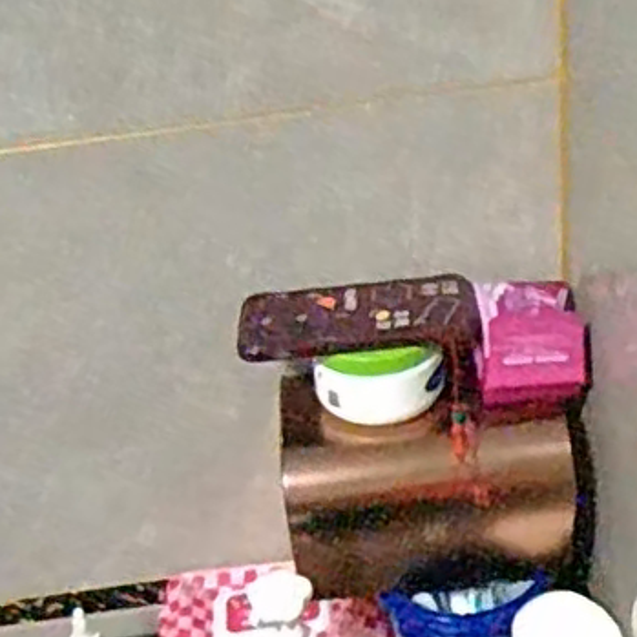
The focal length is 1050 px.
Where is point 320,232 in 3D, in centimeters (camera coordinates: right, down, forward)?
(0.1, -6.1, 74.7)

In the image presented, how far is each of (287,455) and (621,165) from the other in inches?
12.12

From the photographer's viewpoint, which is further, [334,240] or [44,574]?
[44,574]

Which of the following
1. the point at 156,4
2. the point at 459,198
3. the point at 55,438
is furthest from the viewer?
the point at 55,438

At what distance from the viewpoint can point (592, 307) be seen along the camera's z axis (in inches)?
29.41

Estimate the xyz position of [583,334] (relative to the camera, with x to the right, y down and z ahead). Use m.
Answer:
(0.179, 0.011, 0.702)

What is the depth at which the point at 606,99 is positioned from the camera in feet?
2.25

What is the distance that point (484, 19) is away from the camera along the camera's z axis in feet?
2.23

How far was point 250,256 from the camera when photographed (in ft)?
2.46

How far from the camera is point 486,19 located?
0.68 meters

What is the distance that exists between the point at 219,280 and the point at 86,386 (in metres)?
0.15

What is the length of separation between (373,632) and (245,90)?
0.43 metres

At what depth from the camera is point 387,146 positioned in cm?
71.8

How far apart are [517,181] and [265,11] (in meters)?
0.21

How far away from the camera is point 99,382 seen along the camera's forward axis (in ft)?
2.69

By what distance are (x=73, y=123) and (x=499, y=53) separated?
28.8cm

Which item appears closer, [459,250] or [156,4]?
[156,4]

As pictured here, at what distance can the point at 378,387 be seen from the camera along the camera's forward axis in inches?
28.52

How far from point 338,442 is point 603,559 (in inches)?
8.44

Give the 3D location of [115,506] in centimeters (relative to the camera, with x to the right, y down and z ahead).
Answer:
(-16.8, 15.6, 88.3)

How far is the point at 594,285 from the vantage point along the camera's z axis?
741 millimetres

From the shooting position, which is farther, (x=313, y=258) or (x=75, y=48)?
(x=313, y=258)

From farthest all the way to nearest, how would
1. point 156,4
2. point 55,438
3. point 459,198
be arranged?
1. point 55,438
2. point 459,198
3. point 156,4
